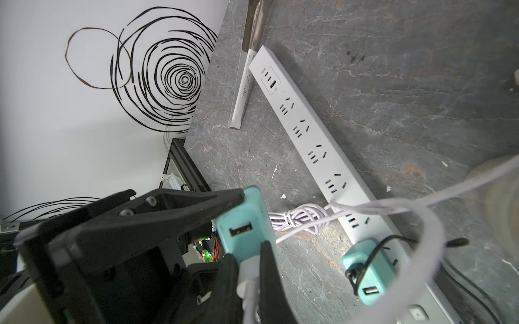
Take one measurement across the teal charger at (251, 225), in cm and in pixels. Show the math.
Real size ≈ 3.0 cm
Edges: (219, 236), (270, 220)
Size in the image = √((270 − 219)² + (236 − 220)²) = 53 px
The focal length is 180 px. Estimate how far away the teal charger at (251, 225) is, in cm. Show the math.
Distance from the camera = focal length × real size / size in the image = 180 × 3.0 / 53 = 10.2 cm
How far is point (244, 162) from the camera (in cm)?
39.6
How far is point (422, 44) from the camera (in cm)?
22.9
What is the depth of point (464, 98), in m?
0.20
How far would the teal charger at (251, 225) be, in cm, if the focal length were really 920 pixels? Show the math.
Distance from the camera = focal length × real size / size in the image = 920 × 3.0 / 53 = 52.1 cm
